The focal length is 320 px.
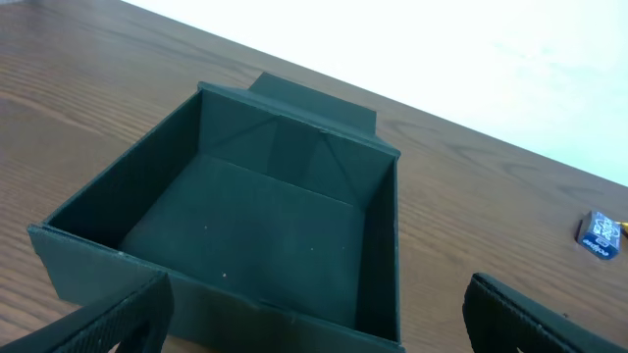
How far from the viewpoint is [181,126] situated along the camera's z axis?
279 millimetres

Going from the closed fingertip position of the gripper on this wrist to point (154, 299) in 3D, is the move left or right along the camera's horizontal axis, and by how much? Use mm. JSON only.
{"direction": "left", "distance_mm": 43}

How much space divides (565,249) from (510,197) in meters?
0.09

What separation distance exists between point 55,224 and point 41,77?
305 millimetres

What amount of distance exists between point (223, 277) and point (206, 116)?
15.7 centimetres

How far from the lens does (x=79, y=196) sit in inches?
7.11

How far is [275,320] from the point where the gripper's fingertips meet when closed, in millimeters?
87

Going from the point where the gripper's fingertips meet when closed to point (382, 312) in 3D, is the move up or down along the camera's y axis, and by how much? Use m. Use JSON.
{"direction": "down", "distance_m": 0.051}

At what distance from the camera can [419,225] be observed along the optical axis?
1.182ft

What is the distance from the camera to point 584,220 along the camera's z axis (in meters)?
0.45

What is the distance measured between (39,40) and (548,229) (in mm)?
731

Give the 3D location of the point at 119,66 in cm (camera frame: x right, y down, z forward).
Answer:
(-26.9, -15.1, 43.0)

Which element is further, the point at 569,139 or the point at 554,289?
the point at 569,139

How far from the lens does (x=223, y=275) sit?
0.817 ft

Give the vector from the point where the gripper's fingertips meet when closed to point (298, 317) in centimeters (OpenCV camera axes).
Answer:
(-0.8, 3.8, 6.8)

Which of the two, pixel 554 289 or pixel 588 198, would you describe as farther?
pixel 588 198

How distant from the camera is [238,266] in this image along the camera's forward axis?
0.26m

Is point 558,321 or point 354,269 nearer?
point 558,321

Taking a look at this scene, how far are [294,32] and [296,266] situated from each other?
449mm

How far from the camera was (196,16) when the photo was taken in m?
0.59

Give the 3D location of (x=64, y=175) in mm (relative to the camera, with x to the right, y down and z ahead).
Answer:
(-223, -2, 278)

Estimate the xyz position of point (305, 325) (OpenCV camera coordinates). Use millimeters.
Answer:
(-6, 77, 165)

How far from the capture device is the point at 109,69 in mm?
419

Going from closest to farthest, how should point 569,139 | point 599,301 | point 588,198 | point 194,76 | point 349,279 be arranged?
point 349,279
point 599,301
point 194,76
point 588,198
point 569,139

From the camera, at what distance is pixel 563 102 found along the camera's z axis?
55.0 centimetres

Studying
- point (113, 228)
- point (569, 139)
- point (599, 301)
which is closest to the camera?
point (113, 228)

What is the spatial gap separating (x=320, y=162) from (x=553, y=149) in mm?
533
